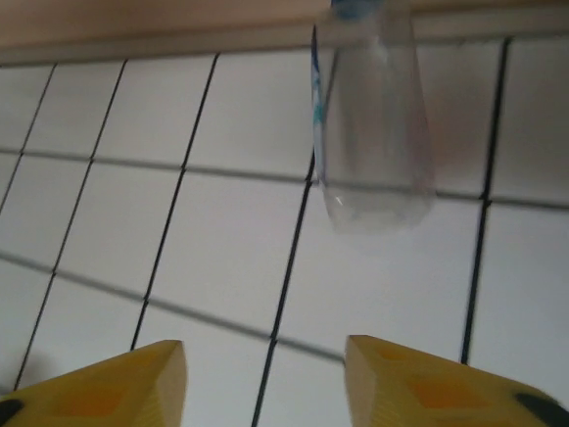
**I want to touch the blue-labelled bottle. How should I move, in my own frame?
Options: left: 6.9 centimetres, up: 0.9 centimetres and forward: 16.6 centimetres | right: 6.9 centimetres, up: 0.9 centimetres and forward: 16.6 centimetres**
right: 6.9 centimetres, up: 0.9 centimetres and forward: 16.6 centimetres

